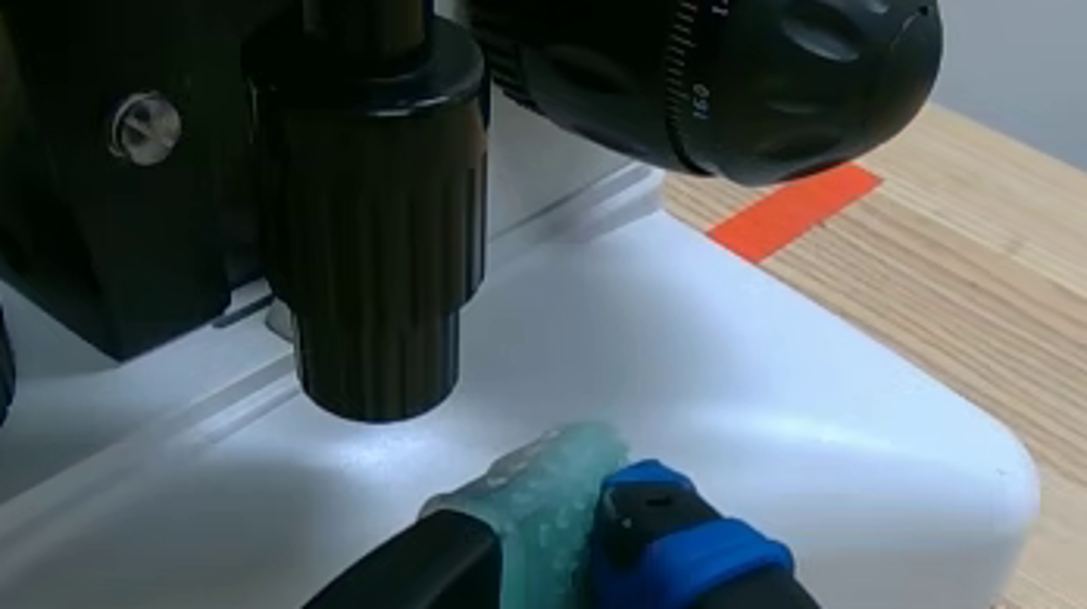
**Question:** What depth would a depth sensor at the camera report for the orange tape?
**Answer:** 374 millimeters

